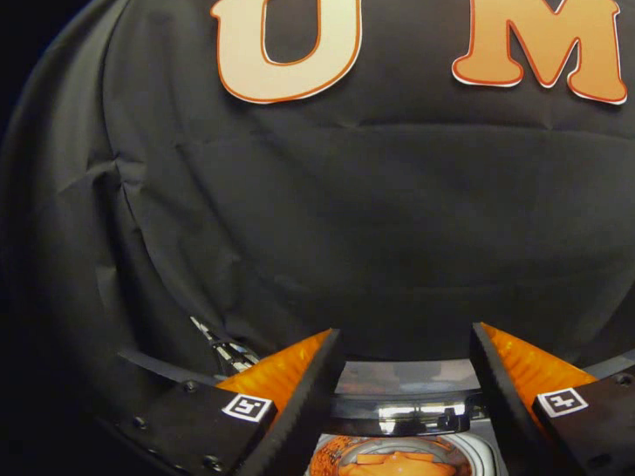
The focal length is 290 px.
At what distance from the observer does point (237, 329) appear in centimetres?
77.8

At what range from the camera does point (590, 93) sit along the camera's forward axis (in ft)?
0.84

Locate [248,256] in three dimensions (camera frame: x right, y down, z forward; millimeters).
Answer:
(-178, 54, 711)

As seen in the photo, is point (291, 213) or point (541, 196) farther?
point (291, 213)

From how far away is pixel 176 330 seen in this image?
70.9 cm

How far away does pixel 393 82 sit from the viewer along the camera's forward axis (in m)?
0.38

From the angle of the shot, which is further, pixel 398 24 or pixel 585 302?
pixel 585 302

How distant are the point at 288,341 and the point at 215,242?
1.261ft

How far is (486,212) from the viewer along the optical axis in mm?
454

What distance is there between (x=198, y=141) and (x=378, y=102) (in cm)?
38.9

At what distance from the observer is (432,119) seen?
1.293 feet

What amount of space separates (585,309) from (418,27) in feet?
2.92

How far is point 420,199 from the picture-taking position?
0.48m

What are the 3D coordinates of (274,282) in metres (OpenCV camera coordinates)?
(-0.115, 0.130, 0.723)

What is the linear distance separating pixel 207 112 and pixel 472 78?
502 mm

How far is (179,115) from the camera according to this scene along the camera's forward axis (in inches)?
20.55
